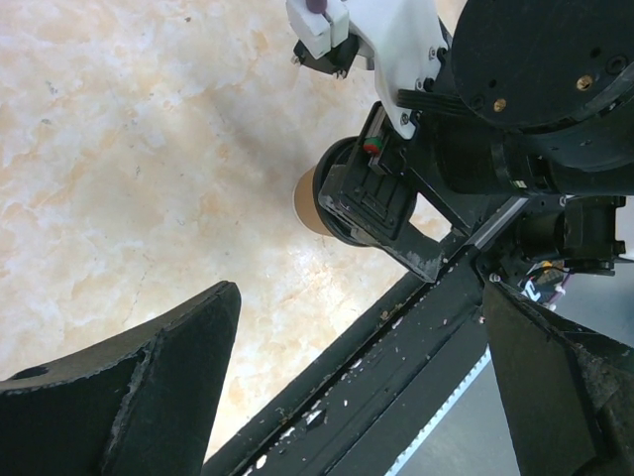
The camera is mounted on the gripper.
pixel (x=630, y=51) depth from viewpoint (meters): 0.089
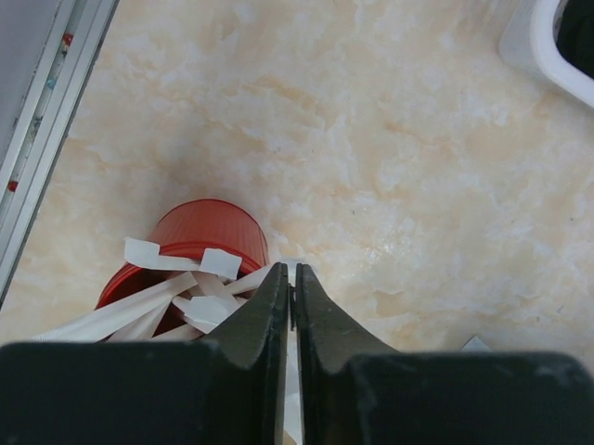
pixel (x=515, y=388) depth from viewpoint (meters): 0.031
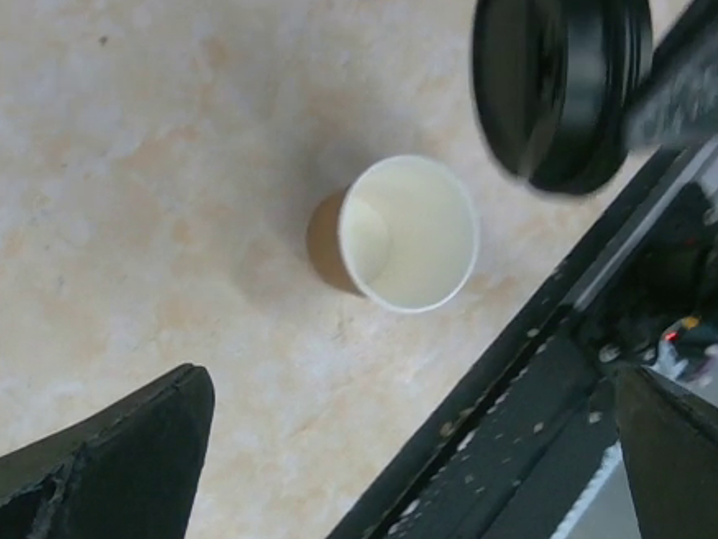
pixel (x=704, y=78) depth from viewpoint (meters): 0.185
